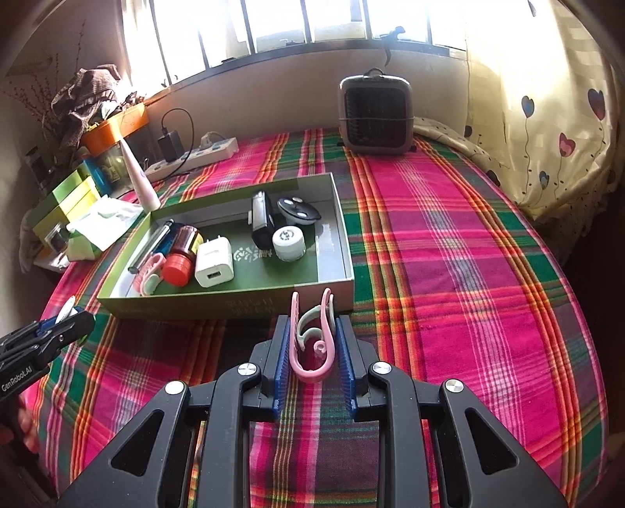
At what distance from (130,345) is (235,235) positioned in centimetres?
16.1

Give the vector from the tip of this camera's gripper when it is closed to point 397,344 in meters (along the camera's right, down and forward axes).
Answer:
(0.057, 0.018, 0.017)

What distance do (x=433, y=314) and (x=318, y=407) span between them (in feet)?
0.339

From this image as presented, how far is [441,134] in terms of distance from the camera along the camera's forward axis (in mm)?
375

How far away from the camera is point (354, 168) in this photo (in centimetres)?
32.7

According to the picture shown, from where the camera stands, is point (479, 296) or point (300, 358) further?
point (479, 296)

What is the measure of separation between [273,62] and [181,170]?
336 mm

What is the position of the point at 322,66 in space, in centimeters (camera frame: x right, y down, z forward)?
(2.6, -44.6, 41.4)

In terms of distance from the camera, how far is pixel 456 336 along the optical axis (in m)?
0.141

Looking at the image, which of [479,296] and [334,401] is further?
[479,296]

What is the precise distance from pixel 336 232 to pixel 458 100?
0.484 metres

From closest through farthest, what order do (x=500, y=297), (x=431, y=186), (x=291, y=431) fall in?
(x=291, y=431), (x=500, y=297), (x=431, y=186)

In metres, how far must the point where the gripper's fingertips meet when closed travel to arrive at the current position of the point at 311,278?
0.071

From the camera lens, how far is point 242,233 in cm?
25.0

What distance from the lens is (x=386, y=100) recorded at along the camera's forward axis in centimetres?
28.6

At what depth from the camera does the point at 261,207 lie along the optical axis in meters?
0.228

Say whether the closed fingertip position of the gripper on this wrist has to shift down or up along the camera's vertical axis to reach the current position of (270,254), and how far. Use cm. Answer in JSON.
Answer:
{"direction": "up", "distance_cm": 4.4}

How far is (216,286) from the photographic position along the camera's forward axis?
0.666 ft

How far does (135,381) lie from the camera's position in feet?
0.471

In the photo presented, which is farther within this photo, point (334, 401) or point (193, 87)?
point (193, 87)

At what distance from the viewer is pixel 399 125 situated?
0.306m

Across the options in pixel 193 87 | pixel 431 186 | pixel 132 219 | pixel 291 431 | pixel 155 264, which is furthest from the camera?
pixel 193 87

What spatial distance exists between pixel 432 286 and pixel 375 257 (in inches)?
2.16

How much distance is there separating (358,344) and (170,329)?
166 millimetres

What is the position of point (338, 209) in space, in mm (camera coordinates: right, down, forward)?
(25, -46, 209)

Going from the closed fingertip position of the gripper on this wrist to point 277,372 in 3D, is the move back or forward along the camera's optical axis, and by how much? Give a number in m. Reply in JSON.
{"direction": "back", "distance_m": 0.051}

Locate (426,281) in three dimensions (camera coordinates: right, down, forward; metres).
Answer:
(0.093, 0.016, 0.177)
